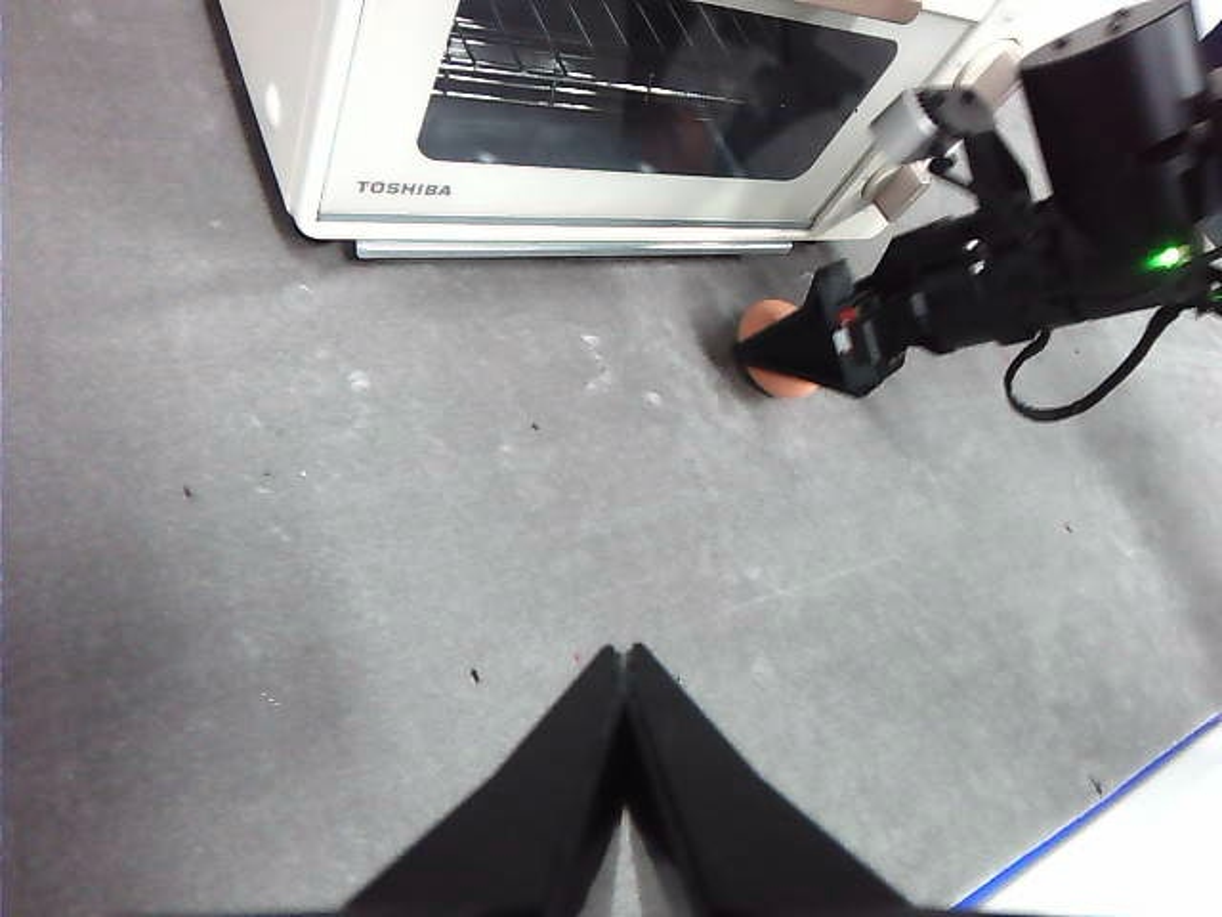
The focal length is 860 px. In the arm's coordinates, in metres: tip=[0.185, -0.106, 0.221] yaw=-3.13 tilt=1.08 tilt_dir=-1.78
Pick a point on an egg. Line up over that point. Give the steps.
Egg: pixel (768, 316)
Where the gripper would land: below the image
Gap right in the image: about 0.149 m
Gap up in the image: about 0.301 m
Image right, in the arm's axes = (cos(yaw), sin(yaw)) = (cos(-3.13), sin(-3.13)) = (-1.000, -0.012)
Image up, in the arm's axes = (-sin(yaw), cos(yaw)) = (0.012, -1.000)
Move = gap right * image right + gap up * image up = 0.149 * (-1.000, -0.012) + 0.301 * (0.012, -1.000) = (-0.145, -0.303) m
New position = tip + move = (0.185, -0.106) + (-0.145, -0.303) = (0.040, -0.409) m
Distance to move = sqrt((-0.145)^2 + (-0.303)^2) = 0.336 m
Lined up before moving (within 0.02 m)? 0.336 >= 0.02, so no
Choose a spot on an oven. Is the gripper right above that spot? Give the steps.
Oven: pixel (575, 115)
Where the gripper would land: below the image
Gap right in the image: about 0.011 m
Gap up in the image: about 0.294 m
Image right, in the arm's axes = (cos(yaw), sin(yaw)) = (cos(-3.13), sin(-3.13)) = (-1.000, -0.012)
Image up, in the arm's axes = (-sin(yaw), cos(yaw)) = (0.012, -1.000)
Move = gap right * image right + gap up * image up = 0.011 * (-1.000, -0.012) + 0.294 * (0.012, -1.000) = (-0.007, -0.294) m
New position = tip + move = (0.185, -0.106) + (-0.007, -0.294) = (0.178, -0.400) m
Distance to move = sqrt((-0.007)^2 + (-0.294)^2) = 0.294 m
Lined up (within 0.02 m)? 0.294 >= 0.02, so no
